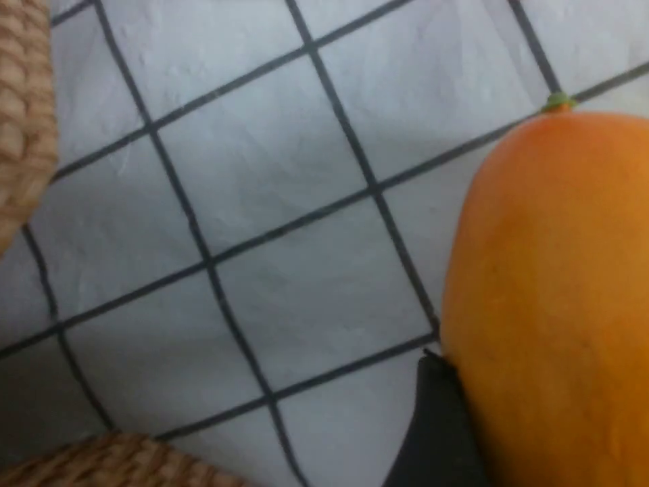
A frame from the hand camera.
Input: Check whether the distance from the camera to the spot at pixel (551, 266) exceeds 10 centimeters. (Y/N)
Output: N.
Input: what is distance between the spot at pixel (551, 266) and the spot at pixel (517, 283)
Output: 0.6 centimeters.
Input: Any idea how far the spot at pixel (491, 37) is from the spot at pixel (90, 120)?
Output: 11.2 centimeters.
Input: how far the spot at pixel (437, 86) from the spot at pixel (193, 145)
Output: 6.8 centimeters.
Input: Would you say the spot at pixel (90, 120) sits under 40 centimeters away from the camera? (Y/N)
Output: Y.
Input: Checking: how far is the spot at pixel (517, 283) from my camera right now?
Output: 9.0 centimeters.
Input: Is it the spot at pixel (160, 128) or the spot at pixel (491, 37) that's closer to the camera?
Output: The spot at pixel (491, 37).
